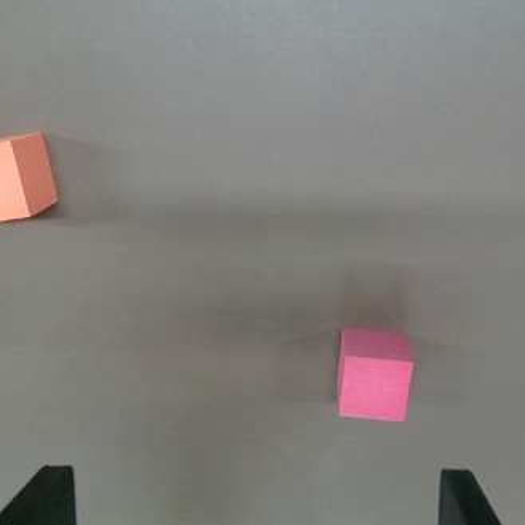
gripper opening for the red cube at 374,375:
0.061m
